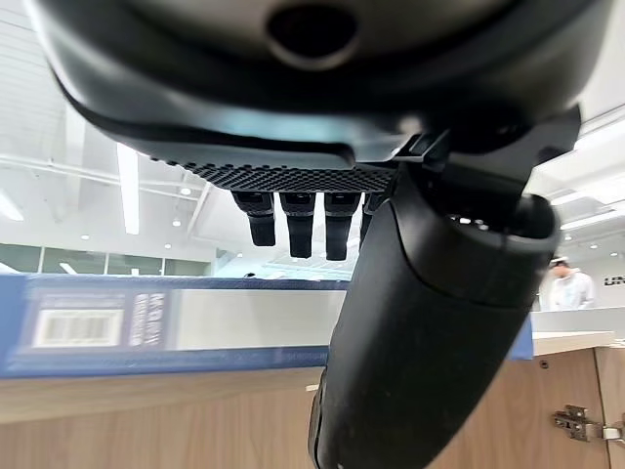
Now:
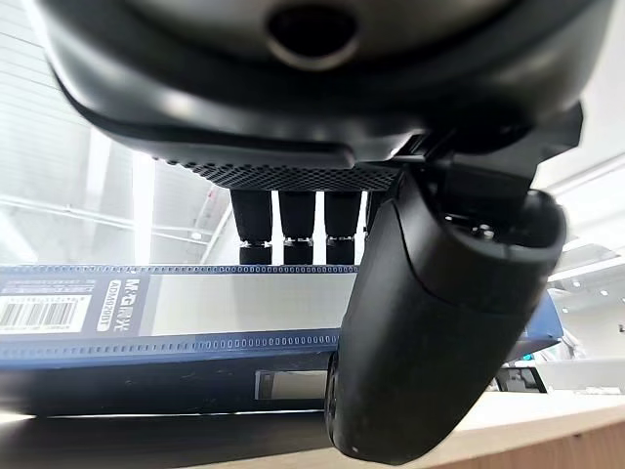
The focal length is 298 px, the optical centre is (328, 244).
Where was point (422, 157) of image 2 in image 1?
on the gripper
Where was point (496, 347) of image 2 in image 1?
on the gripper
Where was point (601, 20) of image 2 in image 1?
on the gripper
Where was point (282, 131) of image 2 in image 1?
on the gripper
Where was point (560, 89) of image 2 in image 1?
on the gripper
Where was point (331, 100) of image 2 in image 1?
on the gripper
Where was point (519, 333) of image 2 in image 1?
on the gripper
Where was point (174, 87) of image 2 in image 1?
on the gripper
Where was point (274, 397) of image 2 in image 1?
hidden
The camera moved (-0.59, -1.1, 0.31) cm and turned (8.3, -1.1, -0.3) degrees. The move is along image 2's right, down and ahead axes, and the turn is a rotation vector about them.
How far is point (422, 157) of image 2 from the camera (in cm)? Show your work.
In image 1: it moves with the camera, so can't triangulate
Depth ≈ 6.6 cm
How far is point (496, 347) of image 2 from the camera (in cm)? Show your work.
In image 1: it moves with the camera, so can't triangulate
Depth ≈ 6.1 cm
